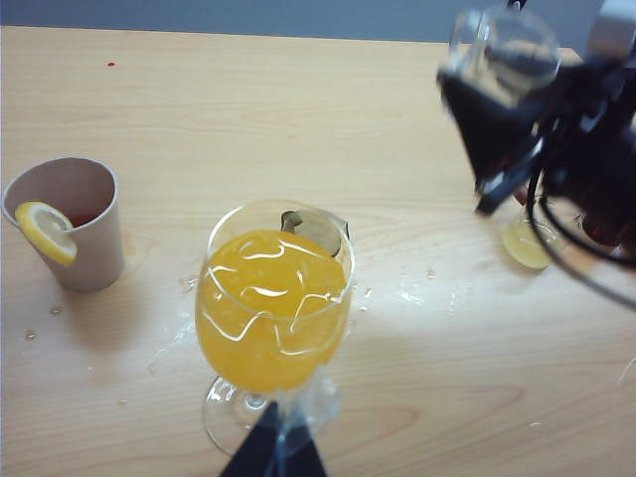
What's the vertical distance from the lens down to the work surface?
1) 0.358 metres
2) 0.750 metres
1
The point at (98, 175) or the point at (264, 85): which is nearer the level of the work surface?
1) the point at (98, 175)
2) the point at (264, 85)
2
